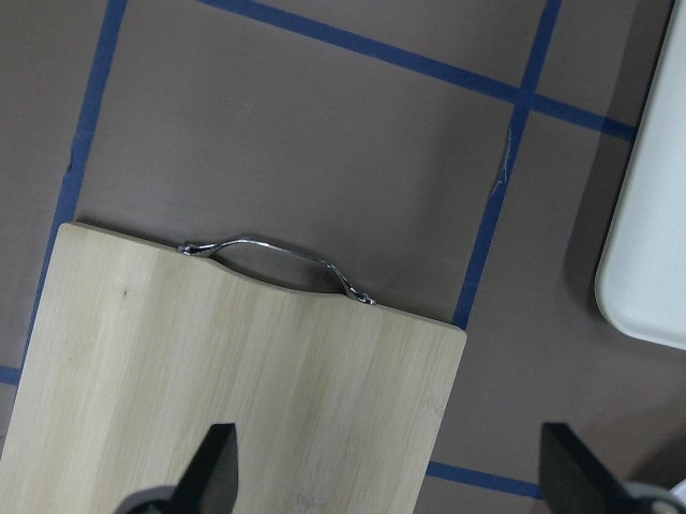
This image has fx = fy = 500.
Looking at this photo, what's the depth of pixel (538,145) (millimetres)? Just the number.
304
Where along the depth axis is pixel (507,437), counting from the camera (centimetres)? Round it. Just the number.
32
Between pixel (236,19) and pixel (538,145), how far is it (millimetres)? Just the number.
193
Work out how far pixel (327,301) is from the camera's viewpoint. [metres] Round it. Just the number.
0.29
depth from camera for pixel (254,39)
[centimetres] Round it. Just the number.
28
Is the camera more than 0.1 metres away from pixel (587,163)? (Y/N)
Y
